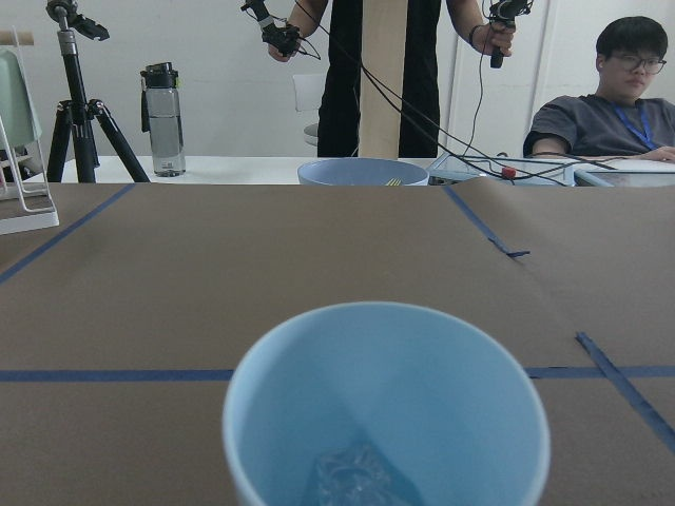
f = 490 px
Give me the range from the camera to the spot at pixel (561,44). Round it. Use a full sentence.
Looking through the camera, the spot at pixel (561,44) is about 236 cm away.

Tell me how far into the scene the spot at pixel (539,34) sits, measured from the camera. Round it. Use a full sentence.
From the lens, the spot at pixel (539,34) is about 234 cm away.

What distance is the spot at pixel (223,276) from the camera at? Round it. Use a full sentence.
In camera coordinates, the spot at pixel (223,276) has a depth of 38 cm.

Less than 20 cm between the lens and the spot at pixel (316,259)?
No.

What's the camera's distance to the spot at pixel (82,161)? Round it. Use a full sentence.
The depth of the spot at pixel (82,161) is 73 cm.

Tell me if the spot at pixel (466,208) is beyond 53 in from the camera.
No.

